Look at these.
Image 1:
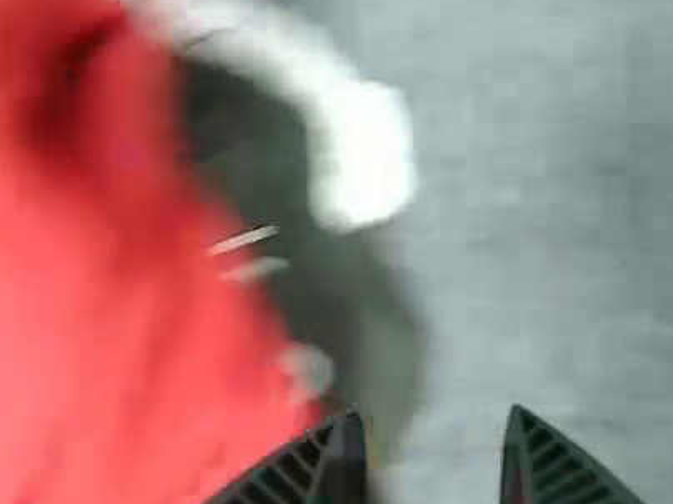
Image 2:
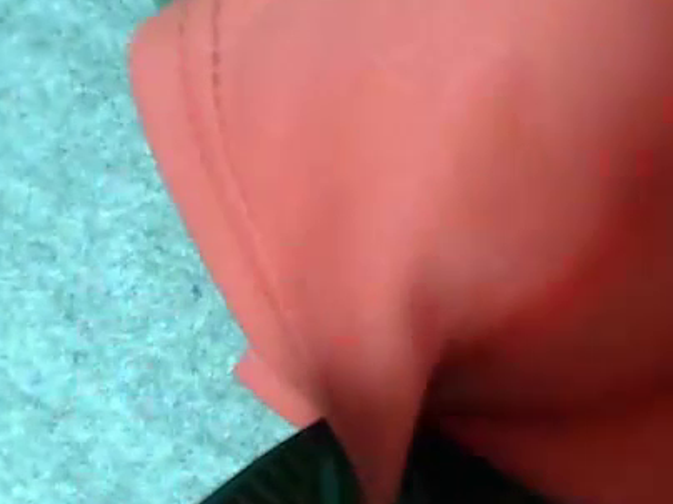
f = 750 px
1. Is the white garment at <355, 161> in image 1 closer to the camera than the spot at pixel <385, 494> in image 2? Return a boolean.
false
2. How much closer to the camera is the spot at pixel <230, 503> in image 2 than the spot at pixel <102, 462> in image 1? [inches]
4in
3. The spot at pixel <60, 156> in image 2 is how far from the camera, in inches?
~6in
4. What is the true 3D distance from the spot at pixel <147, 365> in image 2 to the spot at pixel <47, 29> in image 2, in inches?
~3in
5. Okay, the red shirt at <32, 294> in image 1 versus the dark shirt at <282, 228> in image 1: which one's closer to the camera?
the red shirt
